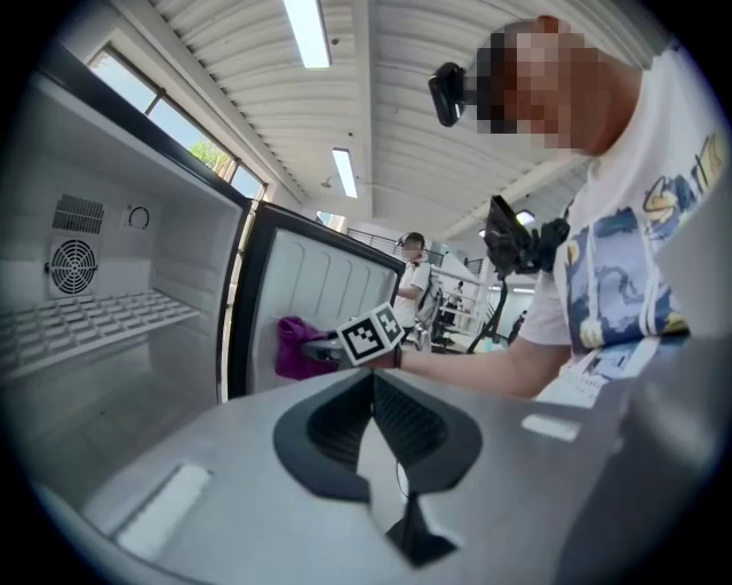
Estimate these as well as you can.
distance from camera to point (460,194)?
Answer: About 2251 millimetres
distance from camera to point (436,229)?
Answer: About 3699 millimetres
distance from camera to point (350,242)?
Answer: About 366 millimetres
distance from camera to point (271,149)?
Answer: About 2137 millimetres
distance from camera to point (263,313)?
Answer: About 274 millimetres
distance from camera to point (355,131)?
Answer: About 1627 millimetres
